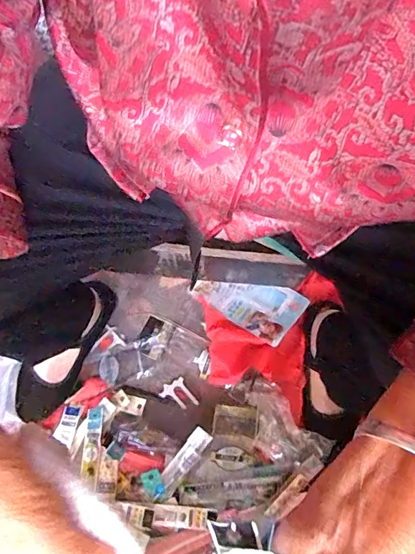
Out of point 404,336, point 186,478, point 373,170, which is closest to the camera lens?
point 373,170

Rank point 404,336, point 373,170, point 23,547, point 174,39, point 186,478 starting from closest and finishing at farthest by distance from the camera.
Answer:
point 23,547, point 174,39, point 373,170, point 404,336, point 186,478

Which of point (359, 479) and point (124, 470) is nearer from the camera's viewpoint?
point (359, 479)

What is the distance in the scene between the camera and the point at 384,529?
19.6cm

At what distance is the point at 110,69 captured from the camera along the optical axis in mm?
184

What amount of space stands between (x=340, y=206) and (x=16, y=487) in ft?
0.670

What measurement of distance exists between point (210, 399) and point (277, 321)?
16.1 cm

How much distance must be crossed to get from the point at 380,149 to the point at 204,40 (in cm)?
9.2

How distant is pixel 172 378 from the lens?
0.673 m

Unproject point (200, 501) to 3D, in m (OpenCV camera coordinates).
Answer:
(-0.009, 0.306, 0.583)

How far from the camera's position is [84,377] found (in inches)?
26.45

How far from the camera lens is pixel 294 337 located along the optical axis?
67.3cm

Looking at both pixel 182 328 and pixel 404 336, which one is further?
pixel 182 328

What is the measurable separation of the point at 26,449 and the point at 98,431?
45.1cm

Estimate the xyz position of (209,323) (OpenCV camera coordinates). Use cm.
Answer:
(0.3, 7.0, 65.0)

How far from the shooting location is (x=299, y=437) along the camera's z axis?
2.030 feet

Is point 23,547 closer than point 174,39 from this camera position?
Yes

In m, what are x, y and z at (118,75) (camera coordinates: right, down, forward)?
(-0.039, -0.088, 0.187)

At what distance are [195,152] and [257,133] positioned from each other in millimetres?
34

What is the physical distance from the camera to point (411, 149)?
0.610 feet

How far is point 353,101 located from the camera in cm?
19.2

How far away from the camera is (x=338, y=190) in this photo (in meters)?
0.230

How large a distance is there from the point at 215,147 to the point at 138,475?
51.5 cm
